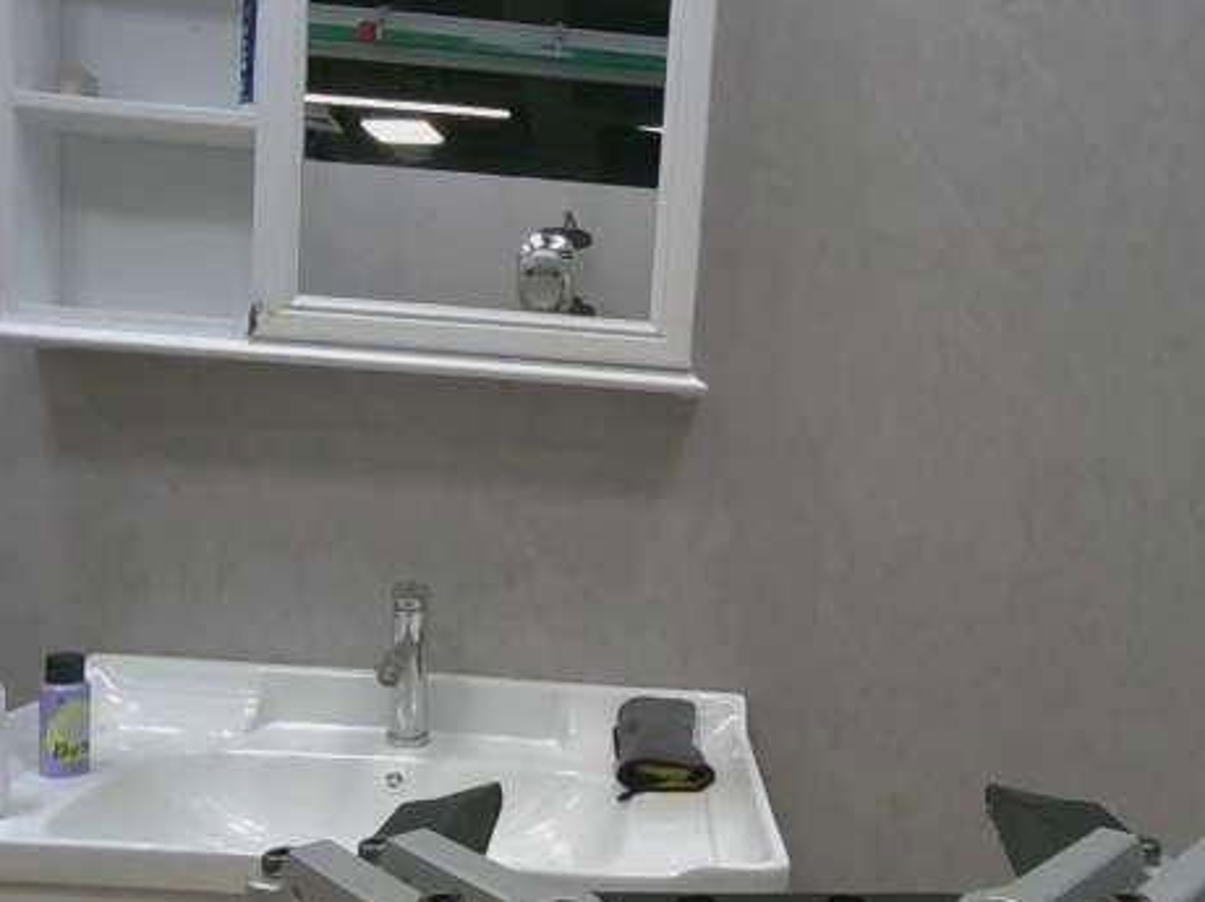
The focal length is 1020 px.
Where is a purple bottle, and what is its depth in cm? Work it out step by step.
Pixel: (66, 699)
Edges: (65, 652), (65, 775)
Apparent span = 775 - 652 = 123 px
True span ~ 12.2 cm
Distance = focal length * true span / apparent span = 1020 * 12.2 / 123 = 101.2 cm
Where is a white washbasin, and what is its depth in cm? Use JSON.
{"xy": [223, 759], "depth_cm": 110.0}
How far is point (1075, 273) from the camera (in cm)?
121.5
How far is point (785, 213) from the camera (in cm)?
115.6
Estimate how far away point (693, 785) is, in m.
1.072
